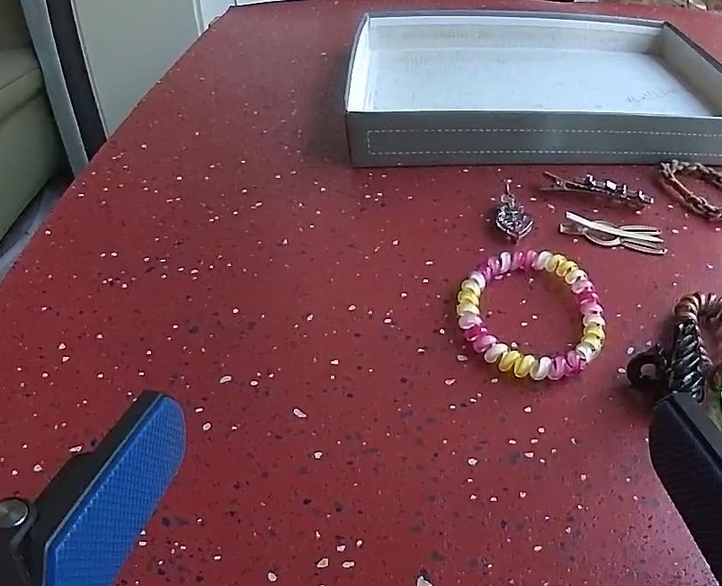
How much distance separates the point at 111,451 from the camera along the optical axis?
0.090m

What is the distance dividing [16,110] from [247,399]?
1.032 m

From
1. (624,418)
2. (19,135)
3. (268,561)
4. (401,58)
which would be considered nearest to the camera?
(268,561)

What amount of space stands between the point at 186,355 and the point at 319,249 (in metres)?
0.085

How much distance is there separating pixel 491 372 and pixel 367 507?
73mm

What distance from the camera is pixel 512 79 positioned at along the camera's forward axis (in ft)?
1.294

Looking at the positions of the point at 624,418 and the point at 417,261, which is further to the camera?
the point at 417,261

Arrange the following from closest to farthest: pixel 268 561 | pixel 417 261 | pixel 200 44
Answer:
1. pixel 268 561
2. pixel 417 261
3. pixel 200 44

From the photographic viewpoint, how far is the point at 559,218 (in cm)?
27.6

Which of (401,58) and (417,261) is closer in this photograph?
(417,261)

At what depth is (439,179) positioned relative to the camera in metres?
0.309

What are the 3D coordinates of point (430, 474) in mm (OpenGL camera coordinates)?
(23, -63, -183)

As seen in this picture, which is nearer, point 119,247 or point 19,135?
point 119,247

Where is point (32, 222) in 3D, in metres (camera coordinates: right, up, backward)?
(-0.766, 0.142, -1.120)

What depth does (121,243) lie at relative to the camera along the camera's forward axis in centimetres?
29.4

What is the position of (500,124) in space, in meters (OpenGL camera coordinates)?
(0.078, 0.094, -0.294)

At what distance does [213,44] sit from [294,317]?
1.330 feet

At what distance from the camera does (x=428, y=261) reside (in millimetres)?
261

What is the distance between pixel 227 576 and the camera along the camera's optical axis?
160 mm

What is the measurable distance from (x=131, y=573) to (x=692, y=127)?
361 mm

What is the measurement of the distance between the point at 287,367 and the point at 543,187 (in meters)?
0.175

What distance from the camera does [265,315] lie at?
24.3cm

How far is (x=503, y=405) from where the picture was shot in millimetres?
199
